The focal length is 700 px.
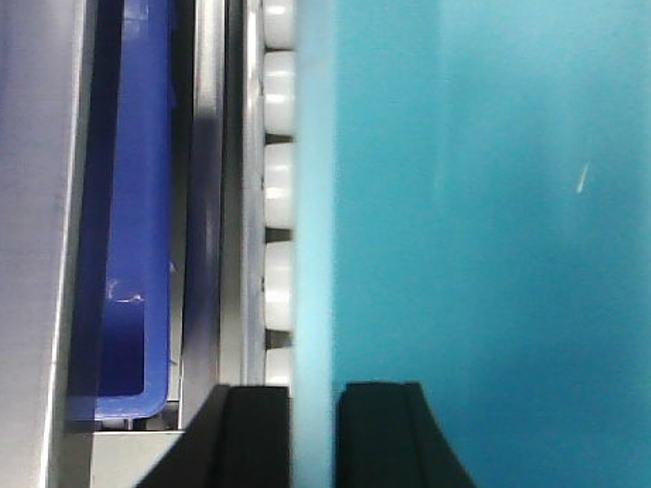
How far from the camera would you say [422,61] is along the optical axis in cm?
20.9

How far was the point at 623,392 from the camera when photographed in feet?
0.64

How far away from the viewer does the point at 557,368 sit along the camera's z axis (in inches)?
7.74

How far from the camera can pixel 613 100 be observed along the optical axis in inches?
7.89

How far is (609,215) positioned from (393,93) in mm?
70

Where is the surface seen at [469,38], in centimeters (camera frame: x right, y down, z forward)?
(4.3, -6.1, 20.9)

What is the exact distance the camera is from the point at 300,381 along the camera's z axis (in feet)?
0.30

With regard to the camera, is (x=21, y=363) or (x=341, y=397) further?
(x=21, y=363)

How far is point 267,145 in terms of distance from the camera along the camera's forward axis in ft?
0.97

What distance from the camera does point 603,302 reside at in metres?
0.20

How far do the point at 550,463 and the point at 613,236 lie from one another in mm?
65

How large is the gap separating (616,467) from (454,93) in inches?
4.50

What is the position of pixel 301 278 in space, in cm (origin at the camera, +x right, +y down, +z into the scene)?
(-0.3, 0.5, 9.4)

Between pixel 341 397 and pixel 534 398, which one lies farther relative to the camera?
pixel 534 398

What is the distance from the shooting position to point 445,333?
0.20m

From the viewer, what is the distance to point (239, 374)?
327mm

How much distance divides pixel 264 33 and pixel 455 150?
0.425 feet

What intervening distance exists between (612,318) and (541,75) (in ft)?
0.24

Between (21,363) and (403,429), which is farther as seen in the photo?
(21,363)

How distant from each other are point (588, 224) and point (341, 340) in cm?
7.7

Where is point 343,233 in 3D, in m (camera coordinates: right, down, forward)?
(0.005, -0.003, 0.201)
